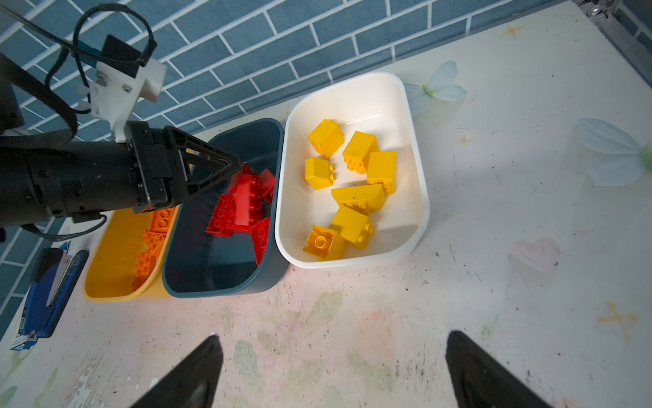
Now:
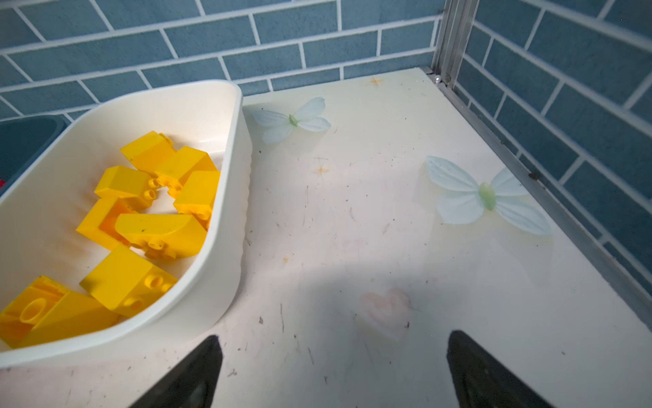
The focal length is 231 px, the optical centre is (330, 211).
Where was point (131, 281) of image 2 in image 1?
[358, 227]
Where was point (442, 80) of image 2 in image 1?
[601, 10]
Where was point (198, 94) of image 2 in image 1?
[358, 85]
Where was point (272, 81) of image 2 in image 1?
[395, 47]
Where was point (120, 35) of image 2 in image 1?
[281, 37]
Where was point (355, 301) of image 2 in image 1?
[509, 245]
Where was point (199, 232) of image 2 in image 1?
[382, 196]
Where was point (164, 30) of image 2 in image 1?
[313, 23]
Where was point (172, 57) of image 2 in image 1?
[315, 45]
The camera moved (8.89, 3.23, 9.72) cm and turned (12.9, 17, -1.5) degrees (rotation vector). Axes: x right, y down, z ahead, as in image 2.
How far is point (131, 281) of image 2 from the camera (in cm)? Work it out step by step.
Match in image 1: (358, 227)
Lens distortion: small
Without the rotation = (358, 227) rotated by (-12.9, -17, 1.5) degrees = (287, 282)
Shift in x = 287 - 131 = 156 px
Pixels from centre = 287 - 330 = -43 px
Depth = (focal length * move right - pixels from centre * move ahead) / shift = (231 * 8.89 - (-43) * 9.72) / 156 = (2053.59 - (-417.96)) / 156 = 2471.55 / 156 = 15.8 cm
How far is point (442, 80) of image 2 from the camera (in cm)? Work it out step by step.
Match in image 1: (601, 10)
Lens distortion: small, but non-square pixels can throw off triangulation
Estimated depth: about 40.0 cm
